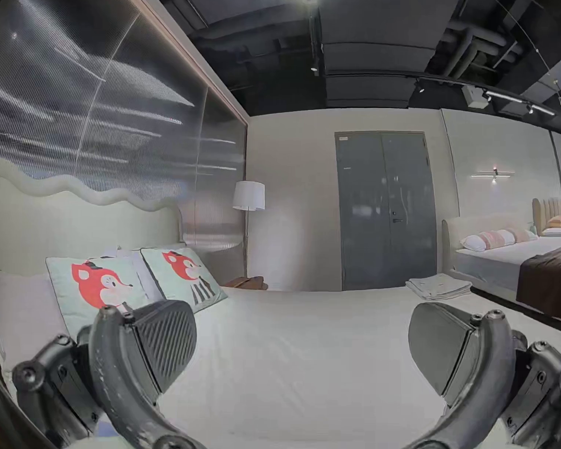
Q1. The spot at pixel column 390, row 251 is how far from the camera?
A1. 2.621m.

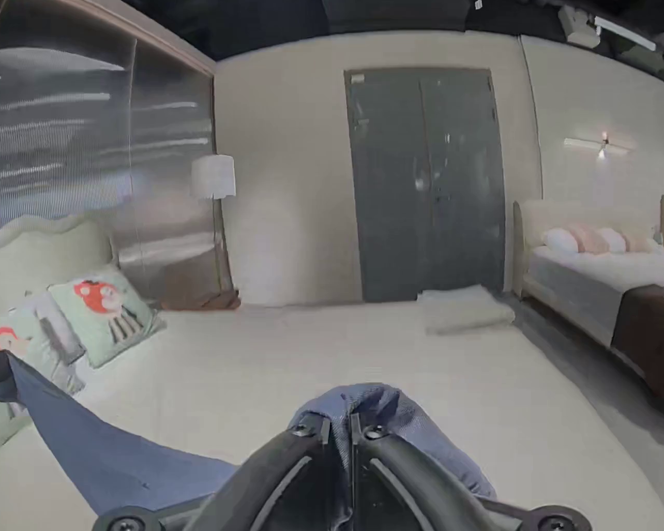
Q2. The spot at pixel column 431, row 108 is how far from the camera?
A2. 2.419m.

